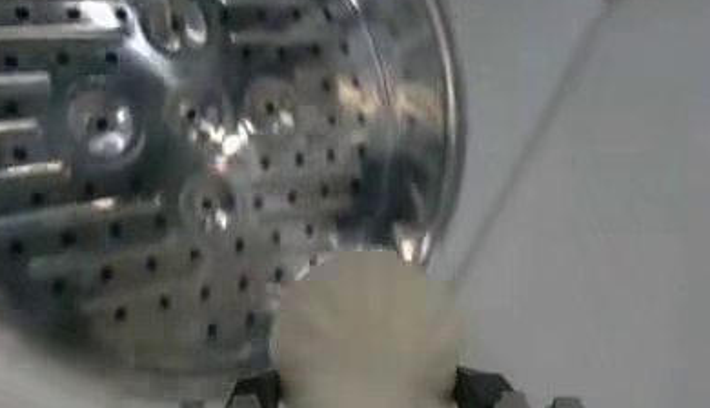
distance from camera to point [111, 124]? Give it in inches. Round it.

13 inches.

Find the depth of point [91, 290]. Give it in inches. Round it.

12 inches.

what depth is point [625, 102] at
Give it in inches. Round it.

27 inches.

